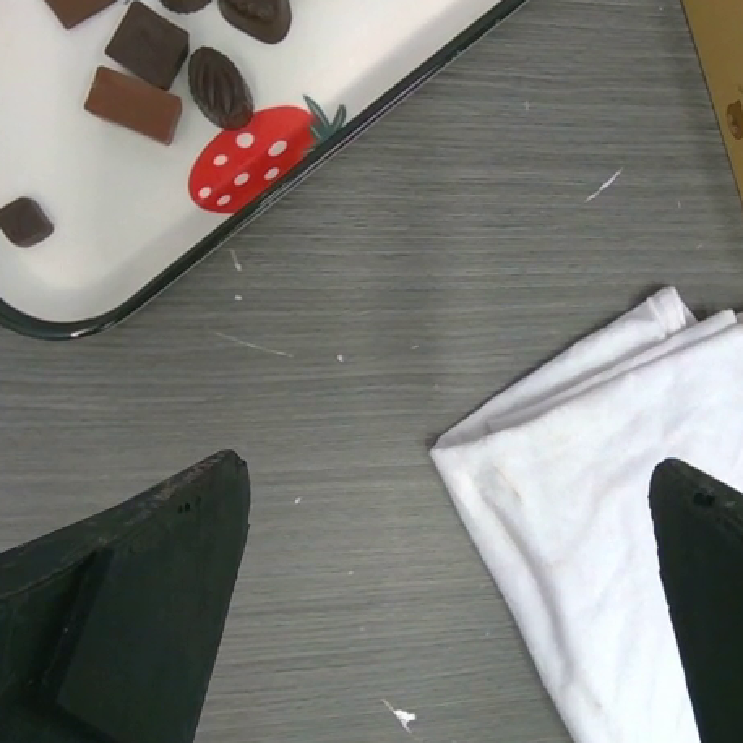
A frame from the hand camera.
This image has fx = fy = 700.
The white cloth near x=672, y=388 would vanish from the frame earliest under a pan in which direction, right or left? Return JSON.
Answer: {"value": "left"}
If the picture stays fixed, which way must the frame move to put the white cloth near x=672, y=388 in the centre, right or left? Return JSON.
Answer: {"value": "right"}
